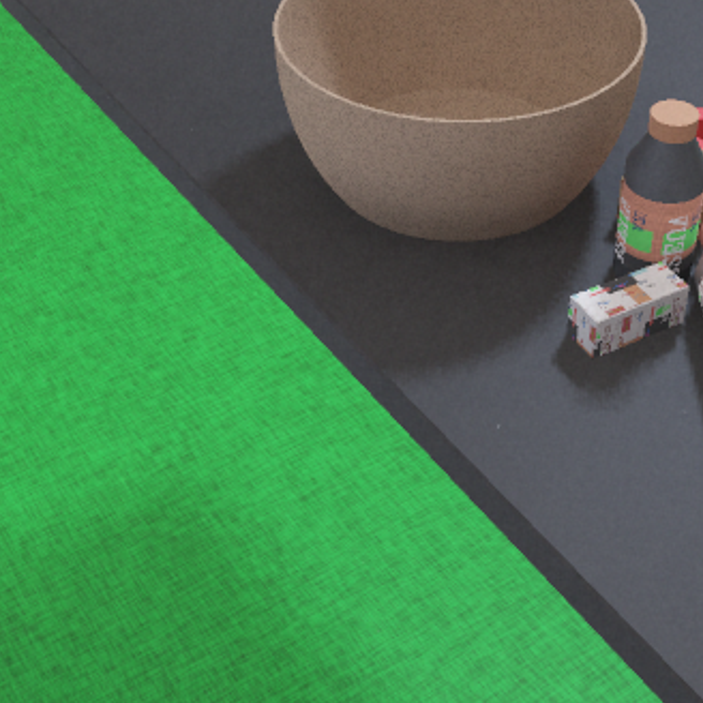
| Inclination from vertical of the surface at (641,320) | 0° |
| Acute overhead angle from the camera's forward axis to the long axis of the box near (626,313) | 64° |
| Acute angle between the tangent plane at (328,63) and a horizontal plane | 72° |
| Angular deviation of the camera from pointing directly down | 47° |
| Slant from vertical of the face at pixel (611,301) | 89° |
